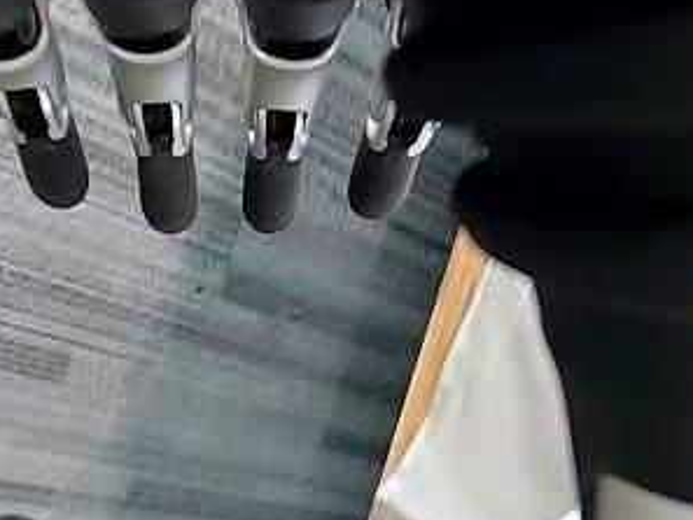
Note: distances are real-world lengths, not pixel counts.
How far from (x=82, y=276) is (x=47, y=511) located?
208 millimetres

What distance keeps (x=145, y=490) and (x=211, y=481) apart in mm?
67

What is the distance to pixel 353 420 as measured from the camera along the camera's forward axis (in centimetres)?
76.5

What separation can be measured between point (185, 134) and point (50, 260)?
45.0 cm

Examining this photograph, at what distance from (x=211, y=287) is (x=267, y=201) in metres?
0.48

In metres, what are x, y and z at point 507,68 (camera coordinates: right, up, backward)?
(0.012, 0.014, -0.060)

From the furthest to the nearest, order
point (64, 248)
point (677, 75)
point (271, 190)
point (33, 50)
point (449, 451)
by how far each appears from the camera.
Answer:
point (64, 248) → point (449, 451) → point (271, 190) → point (33, 50) → point (677, 75)

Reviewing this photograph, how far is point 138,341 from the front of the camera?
0.62 metres

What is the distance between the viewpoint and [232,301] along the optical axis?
0.67m

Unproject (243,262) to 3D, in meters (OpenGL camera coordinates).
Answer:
(-0.095, -0.002, -0.670)

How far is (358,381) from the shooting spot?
76.3 centimetres

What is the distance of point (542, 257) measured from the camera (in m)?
0.07

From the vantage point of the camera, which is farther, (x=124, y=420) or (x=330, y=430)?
(x=330, y=430)

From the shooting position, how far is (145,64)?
0.14 metres

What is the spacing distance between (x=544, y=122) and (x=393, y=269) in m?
0.71

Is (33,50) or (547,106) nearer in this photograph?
(547,106)

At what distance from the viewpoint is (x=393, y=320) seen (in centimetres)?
78.2

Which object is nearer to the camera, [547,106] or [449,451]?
[547,106]

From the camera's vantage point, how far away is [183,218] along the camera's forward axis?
18.9 centimetres

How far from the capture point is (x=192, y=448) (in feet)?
2.15

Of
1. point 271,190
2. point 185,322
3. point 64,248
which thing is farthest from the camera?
point 185,322

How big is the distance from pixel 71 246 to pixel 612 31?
57.4 cm

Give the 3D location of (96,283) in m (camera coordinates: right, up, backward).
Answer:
(-0.209, -0.018, -0.590)
